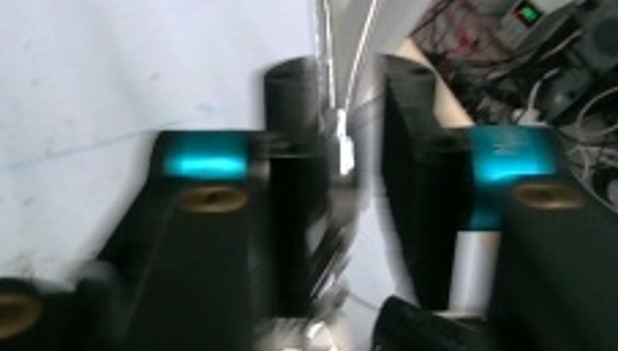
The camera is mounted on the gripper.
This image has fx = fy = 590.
**Question:** Is pixel x=123, y=58 in excess of 44 cm from the lens?
A. Yes
B. No
**Answer:** B. No

**Question:** Is pixel x=518, y=85 in excess of 290 cm from the lens?
A. Yes
B. No
**Answer:** B. No

**Question:** Is pixel x=540, y=42 in excess of 330 cm from the lens?
A. Yes
B. No
**Answer:** B. No

**Question:** Is pixel x=83, y=96 in excess of 13 cm from the lens?
A. No
B. Yes
**Answer:** B. Yes

**Question:** Is pixel x=559, y=91 in excess of 300 cm from the lens?
A. No
B. Yes
**Answer:** A. No

**Question:** Is pixel x=88, y=148 in excess of 52 cm from the lens?
A. No
B. Yes
**Answer:** A. No

